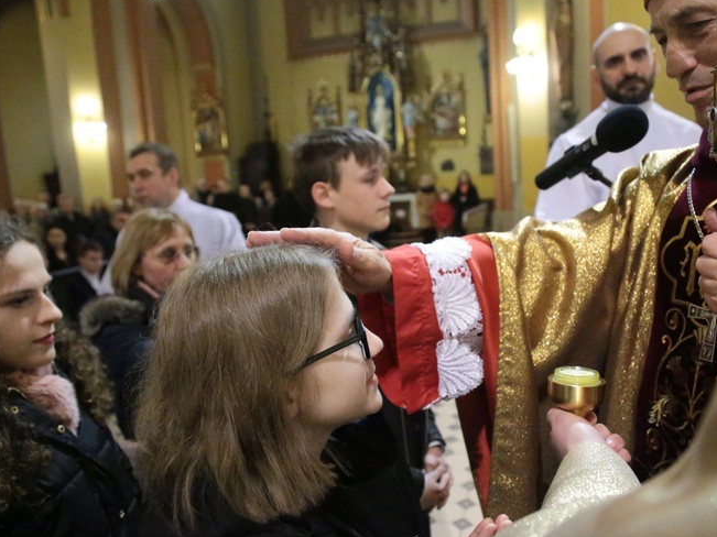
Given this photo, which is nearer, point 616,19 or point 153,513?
point 153,513

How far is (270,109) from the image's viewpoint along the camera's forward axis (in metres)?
15.0

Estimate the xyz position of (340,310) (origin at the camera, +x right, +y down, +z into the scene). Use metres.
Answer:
(-0.03, 0.08, 1.11)

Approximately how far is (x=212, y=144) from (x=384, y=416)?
13.1 m

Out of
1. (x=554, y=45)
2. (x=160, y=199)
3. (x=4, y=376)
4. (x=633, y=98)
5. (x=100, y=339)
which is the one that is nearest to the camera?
(x=4, y=376)

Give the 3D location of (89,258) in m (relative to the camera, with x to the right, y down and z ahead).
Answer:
(-2.15, -0.08, 4.79)

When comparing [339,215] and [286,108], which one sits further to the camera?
[286,108]

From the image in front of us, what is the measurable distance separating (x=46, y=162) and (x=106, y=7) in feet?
16.8

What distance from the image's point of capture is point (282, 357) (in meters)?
1.04

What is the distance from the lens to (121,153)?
356 inches

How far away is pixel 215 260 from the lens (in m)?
1.12

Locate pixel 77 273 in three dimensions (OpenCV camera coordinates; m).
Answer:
(-2.21, 0.04, 4.72)

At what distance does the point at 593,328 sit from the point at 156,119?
28.5ft

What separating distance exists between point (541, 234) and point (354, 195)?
2.93ft

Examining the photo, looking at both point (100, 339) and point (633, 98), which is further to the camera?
point (633, 98)

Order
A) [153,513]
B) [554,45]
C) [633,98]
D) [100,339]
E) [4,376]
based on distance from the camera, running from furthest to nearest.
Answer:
[554,45] → [633,98] → [100,339] → [4,376] → [153,513]

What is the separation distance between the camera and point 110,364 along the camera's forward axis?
2.11 metres

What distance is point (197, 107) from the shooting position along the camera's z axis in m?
13.6

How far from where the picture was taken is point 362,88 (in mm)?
14079

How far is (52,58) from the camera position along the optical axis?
8.85 metres

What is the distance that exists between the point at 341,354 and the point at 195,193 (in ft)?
33.4

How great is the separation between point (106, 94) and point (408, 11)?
7.95 m

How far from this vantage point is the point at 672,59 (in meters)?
1.21
